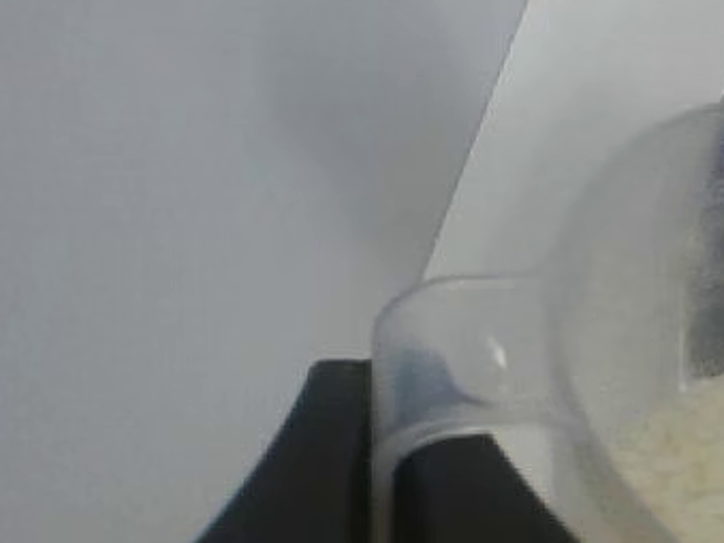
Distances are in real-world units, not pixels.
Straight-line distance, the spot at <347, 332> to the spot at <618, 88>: 140 mm.
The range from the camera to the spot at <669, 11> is 408 mm.
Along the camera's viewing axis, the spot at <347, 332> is 430 mm out.
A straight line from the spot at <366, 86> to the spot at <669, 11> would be 118 mm long.
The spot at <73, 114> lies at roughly 342 mm from the camera.
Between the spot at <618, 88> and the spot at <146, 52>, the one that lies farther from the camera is the spot at <618, 88>.
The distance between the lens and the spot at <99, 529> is 372 mm.
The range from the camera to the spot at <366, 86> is 415 mm.
